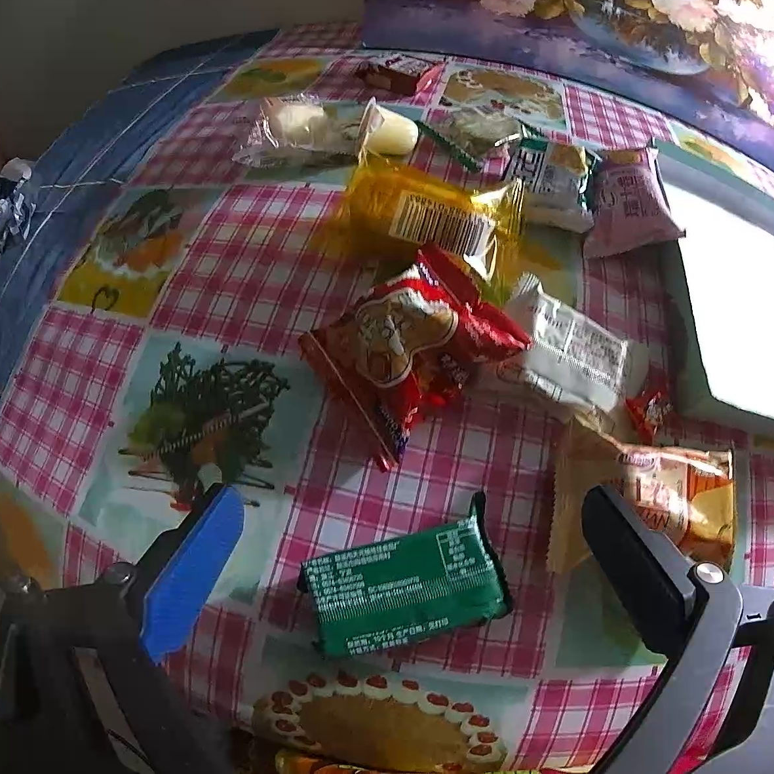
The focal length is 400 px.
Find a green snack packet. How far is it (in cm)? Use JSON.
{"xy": [427, 582], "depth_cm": 13.0}
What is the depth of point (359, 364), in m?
0.17
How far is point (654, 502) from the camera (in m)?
0.13
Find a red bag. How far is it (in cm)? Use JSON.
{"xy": [405, 346], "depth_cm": 15.9}
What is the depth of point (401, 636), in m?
0.12
